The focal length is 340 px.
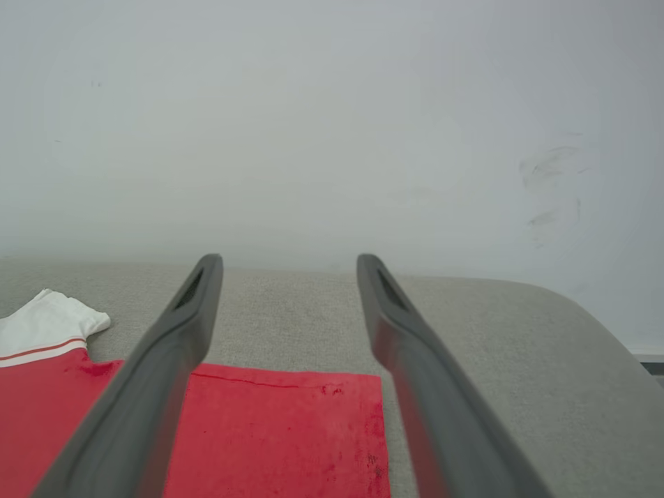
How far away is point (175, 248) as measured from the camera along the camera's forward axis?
26.17 inches

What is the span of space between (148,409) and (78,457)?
13mm

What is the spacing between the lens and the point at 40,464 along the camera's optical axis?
0.724ft

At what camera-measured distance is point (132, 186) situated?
0.60 metres

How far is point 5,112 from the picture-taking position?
531 millimetres

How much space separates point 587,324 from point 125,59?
0.74 meters

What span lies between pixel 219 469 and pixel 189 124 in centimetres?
50.8

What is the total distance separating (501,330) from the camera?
0.40 metres

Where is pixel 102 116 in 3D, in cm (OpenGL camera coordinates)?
(-39.5, 23.1, -53.8)

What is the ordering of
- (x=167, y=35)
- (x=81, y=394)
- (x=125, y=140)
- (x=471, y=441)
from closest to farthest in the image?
(x=471, y=441) → (x=81, y=394) → (x=167, y=35) → (x=125, y=140)

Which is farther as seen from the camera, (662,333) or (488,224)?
(662,333)

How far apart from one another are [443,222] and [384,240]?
4.14 inches

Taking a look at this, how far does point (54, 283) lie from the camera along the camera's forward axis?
0.44 m

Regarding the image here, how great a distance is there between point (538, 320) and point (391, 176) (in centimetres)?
30.1

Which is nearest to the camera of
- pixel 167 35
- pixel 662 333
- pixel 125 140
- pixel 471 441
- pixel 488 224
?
pixel 471 441

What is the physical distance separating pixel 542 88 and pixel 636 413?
1.432ft

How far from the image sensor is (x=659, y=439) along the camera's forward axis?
298 millimetres

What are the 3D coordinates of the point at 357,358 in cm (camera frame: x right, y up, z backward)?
(2.4, -10.9, -34.8)

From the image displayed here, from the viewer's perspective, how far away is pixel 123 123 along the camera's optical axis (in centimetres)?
54.4

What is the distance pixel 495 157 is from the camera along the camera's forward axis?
22.94 inches

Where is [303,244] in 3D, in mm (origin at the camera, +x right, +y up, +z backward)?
(-55, 9, -658)

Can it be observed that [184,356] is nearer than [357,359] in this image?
Yes

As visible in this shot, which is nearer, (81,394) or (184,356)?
(184,356)
